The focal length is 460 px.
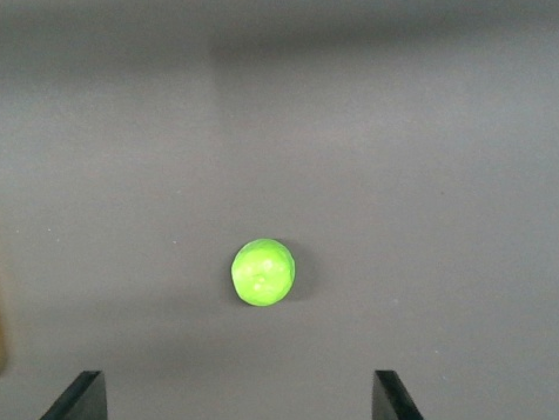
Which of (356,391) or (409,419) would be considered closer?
(409,419)

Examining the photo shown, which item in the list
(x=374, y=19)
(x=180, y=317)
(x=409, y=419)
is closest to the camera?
(x=409, y=419)

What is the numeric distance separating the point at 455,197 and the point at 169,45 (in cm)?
39.0

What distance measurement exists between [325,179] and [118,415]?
0.42m

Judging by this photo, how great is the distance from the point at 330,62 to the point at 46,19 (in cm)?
34.7

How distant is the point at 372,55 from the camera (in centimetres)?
54.5

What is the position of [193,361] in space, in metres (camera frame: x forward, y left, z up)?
(0.585, 0.113, -0.199)

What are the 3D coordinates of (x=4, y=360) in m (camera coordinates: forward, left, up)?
(0.586, 0.371, -0.203)

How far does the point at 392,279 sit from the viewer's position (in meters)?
0.57

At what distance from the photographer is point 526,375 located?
58.4cm

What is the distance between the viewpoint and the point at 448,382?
1.921 feet

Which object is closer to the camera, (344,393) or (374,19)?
(374,19)

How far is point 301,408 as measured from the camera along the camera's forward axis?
1.937 feet

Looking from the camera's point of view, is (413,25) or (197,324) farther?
(197,324)

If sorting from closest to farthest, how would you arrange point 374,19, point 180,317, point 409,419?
point 409,419
point 374,19
point 180,317

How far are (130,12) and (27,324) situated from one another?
1.374 feet

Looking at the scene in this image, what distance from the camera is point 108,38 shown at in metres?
0.54

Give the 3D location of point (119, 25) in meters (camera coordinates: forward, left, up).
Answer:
(0.542, 0.192, 0.221)

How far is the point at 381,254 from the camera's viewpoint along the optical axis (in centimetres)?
56.9

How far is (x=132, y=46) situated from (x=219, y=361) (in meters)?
0.41

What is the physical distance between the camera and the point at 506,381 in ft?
1.92

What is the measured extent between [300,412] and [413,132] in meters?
0.39

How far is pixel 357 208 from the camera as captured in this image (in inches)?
22.19
